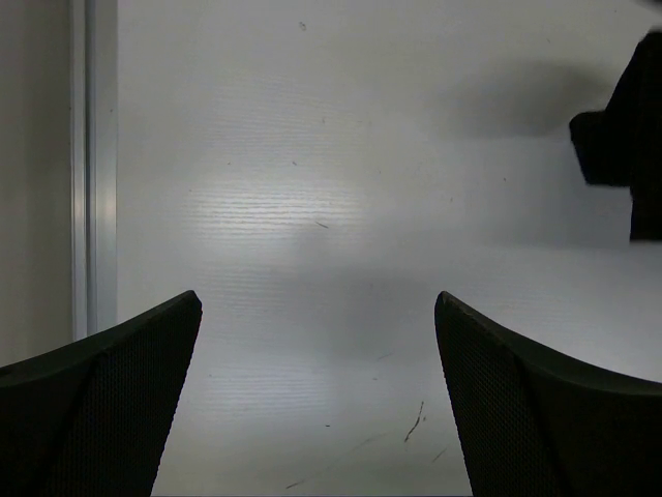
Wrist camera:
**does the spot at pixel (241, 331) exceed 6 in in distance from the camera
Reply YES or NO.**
YES

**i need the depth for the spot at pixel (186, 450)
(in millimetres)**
I'd estimate 355 mm.

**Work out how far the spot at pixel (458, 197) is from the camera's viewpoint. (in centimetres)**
That's 35.6 cm.

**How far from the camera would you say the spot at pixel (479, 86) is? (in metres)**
Roughly 0.352 m.

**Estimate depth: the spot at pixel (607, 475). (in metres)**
It's roughly 0.059 m from the lens.

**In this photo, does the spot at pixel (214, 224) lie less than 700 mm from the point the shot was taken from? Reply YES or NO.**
YES

